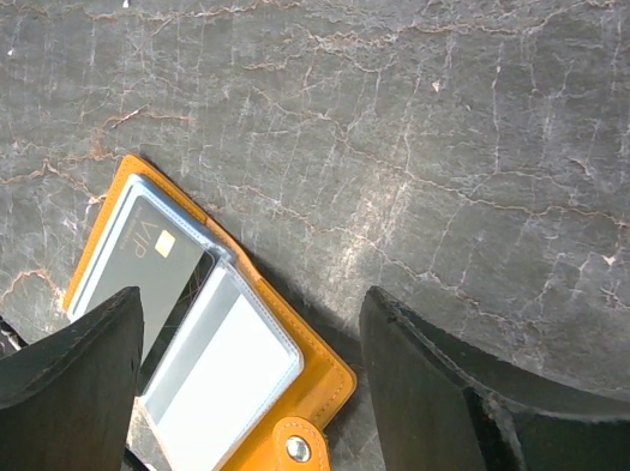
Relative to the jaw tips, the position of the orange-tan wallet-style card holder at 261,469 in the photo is lower.
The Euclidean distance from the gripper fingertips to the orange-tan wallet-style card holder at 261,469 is 3.6 in.
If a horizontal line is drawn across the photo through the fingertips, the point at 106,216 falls above it.
